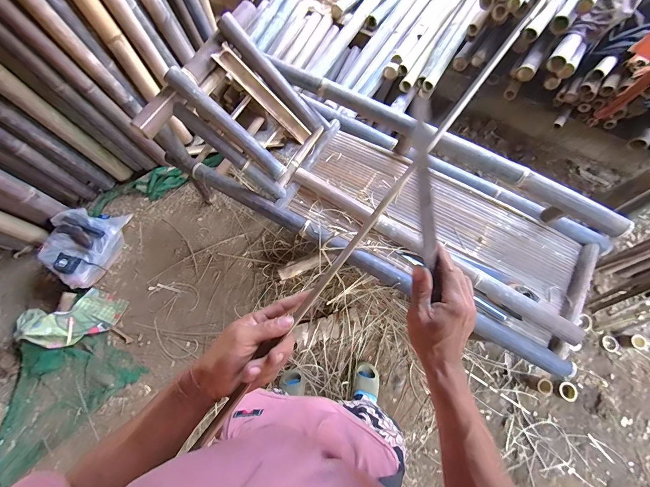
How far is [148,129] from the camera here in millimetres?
1037

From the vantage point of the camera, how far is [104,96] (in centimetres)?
131.2

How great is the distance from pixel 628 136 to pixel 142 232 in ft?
7.374

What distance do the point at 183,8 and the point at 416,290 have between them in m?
1.798

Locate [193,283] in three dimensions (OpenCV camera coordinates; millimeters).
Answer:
(-608, 188, 1426)

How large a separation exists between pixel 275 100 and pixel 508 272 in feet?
3.696

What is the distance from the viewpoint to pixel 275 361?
332 mm

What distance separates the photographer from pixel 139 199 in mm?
1570

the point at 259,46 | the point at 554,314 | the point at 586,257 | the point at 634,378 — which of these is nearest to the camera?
the point at 554,314

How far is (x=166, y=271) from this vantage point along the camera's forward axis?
1440 millimetres

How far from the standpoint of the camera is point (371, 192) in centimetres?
122.8

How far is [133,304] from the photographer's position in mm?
1380

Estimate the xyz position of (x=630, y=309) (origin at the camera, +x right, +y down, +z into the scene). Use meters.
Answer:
(1.270, 0.273, 1.280)

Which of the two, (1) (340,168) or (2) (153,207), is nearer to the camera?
(1) (340,168)

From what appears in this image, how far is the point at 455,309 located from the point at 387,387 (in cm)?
110.8

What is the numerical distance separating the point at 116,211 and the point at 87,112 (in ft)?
1.498

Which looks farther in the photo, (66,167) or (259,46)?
(259,46)

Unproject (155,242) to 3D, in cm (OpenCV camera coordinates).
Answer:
(-82.5, -0.4, 149.4)

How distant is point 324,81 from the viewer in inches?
48.50

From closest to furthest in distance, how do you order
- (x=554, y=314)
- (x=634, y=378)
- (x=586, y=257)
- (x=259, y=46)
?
1. (x=554, y=314)
2. (x=586, y=257)
3. (x=634, y=378)
4. (x=259, y=46)

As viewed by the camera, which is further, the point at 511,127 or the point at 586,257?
the point at 511,127

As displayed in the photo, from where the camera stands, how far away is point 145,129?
102.7 cm

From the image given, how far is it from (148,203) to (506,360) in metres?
1.842
